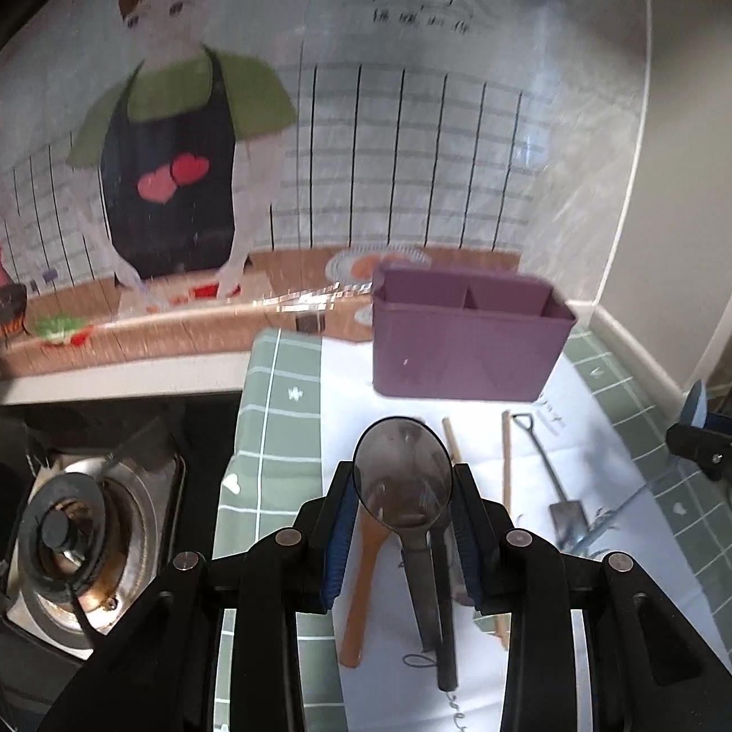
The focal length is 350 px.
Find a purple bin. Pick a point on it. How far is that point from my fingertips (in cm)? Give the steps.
Where the fingertips would meet: at (401, 471), depth ≈ 13.1 cm
Purple bin: at (451, 331), depth ≈ 28.8 cm
Forward = object depth − fingertip depth = 28.8 − 13.1 = 15.7 cm
Right of the fingertips ≈ 4.2 cm
Down from the fingertips ≈ -7.6 cm
Distance = √(forward² + right² + down²) = √(15.7² + 4.2² + (-7.6)²) = 17.9 cm
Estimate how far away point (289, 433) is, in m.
0.28
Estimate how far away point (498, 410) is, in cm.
34.0
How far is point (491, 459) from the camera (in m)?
0.29
